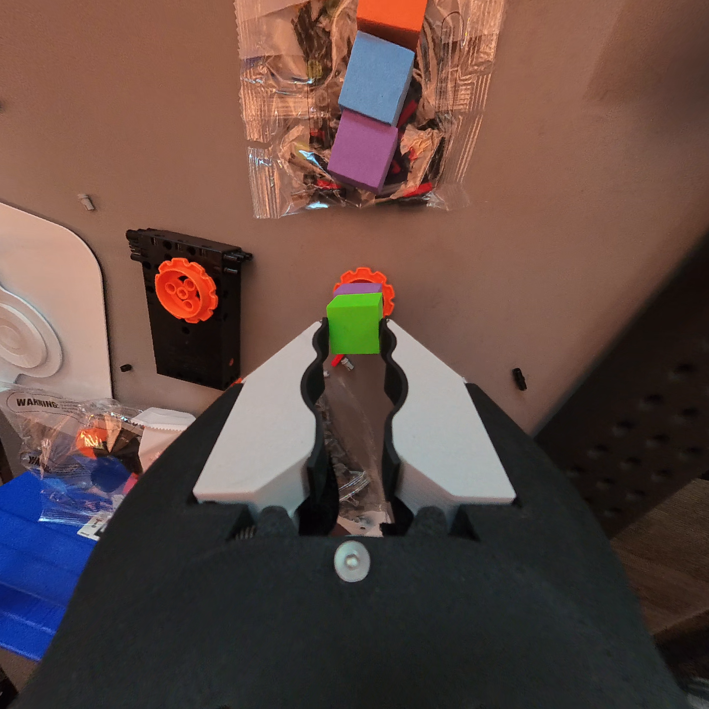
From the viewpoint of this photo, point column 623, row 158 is 147 millimeters away.
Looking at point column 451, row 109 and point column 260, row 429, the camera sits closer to point column 260, row 429.
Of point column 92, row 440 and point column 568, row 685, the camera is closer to point column 568, row 685.
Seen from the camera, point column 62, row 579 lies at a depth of 287 millimeters.
